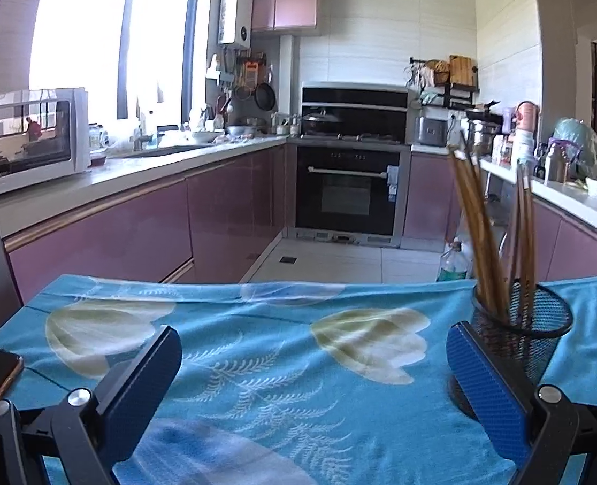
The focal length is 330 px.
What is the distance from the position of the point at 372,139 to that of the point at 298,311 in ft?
7.223

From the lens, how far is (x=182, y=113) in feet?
7.284

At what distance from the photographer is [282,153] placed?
236.5cm

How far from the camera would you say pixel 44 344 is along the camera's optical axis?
26.9cm

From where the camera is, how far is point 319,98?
8.564 ft

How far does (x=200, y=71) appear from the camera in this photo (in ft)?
6.932

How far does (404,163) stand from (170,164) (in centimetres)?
171.9

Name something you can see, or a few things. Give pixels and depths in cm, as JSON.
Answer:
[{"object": "blue floral cloth", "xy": [257, 369], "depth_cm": 28.5}]

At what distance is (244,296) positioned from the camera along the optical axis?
15.51 inches

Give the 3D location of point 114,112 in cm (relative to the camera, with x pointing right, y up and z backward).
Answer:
(-101.3, 69.8, -149.8)

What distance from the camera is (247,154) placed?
66.83 inches

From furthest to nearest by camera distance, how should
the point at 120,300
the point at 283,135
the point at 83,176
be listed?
the point at 283,135 > the point at 83,176 > the point at 120,300

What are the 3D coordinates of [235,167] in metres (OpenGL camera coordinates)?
(-0.307, 0.364, -1.555)

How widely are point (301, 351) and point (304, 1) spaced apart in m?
2.826

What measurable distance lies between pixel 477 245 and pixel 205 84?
2.378 meters

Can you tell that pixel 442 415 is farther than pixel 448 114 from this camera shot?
No

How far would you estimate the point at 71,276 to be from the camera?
41.7 cm

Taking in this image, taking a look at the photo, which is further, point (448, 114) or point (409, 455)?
point (448, 114)
